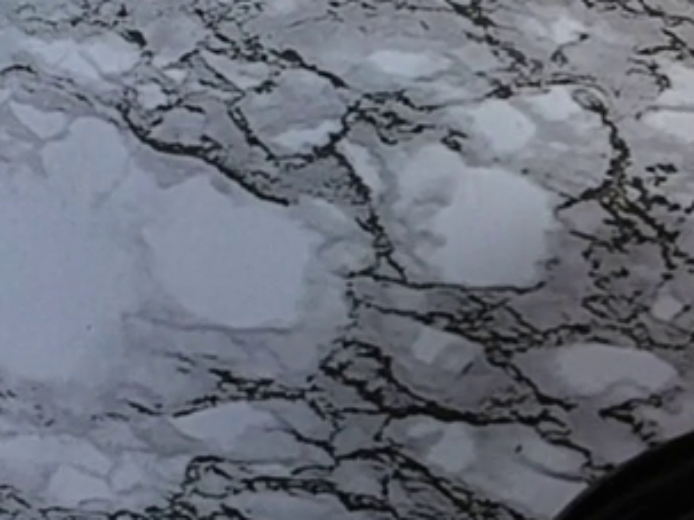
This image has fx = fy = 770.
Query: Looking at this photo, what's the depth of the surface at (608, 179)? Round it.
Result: 13 centimetres
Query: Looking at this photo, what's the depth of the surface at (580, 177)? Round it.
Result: 13 centimetres
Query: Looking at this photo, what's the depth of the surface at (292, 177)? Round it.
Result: 13 centimetres
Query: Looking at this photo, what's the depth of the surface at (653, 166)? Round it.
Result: 13 centimetres
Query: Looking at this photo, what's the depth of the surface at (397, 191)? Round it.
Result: 13 centimetres
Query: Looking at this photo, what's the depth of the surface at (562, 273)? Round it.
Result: 13 centimetres
